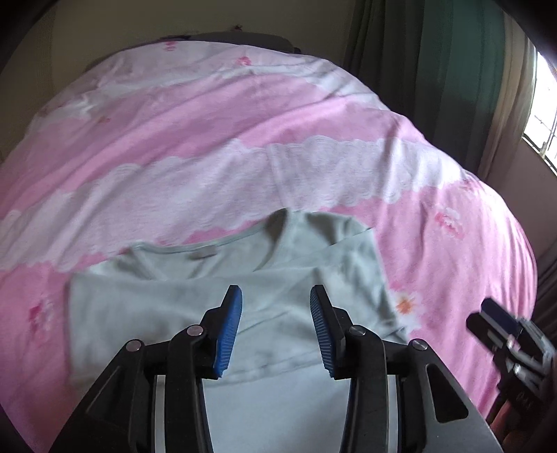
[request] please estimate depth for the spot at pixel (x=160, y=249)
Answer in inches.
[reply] Approximately 7.9 in.
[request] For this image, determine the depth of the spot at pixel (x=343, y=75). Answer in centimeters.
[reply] Close to 57.8 cm.
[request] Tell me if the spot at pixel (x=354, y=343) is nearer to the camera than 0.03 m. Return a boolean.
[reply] False
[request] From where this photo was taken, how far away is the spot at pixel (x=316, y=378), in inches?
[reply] Approximately 5.7 in.
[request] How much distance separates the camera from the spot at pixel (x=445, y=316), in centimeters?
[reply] About 18.0 cm.
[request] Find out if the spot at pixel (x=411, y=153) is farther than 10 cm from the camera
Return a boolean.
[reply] True
